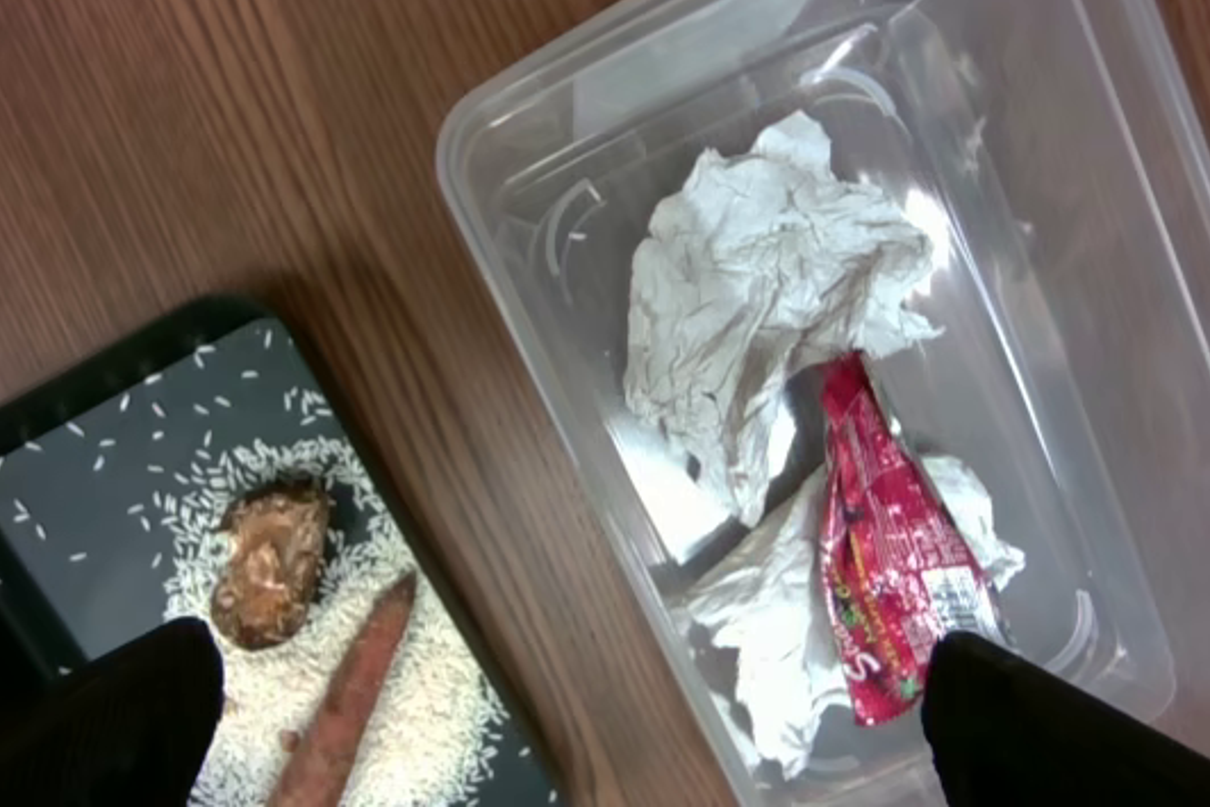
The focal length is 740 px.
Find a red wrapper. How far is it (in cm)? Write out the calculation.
Position in the image: (908, 589)
Opposite edges: (821, 550), (948, 518)
Apparent size = √((948 − 821)² + (550 − 518)²) = 131 px
Actual size ≈ 4.7 cm
Distance from the camera = focal length × actual size / apparent size = 740 × 4.7 / 131 = 26.5 cm
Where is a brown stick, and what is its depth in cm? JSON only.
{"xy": [317, 769], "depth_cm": 28.7}
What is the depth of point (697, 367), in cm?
28.5
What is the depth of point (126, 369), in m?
0.28
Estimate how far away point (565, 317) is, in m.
0.30
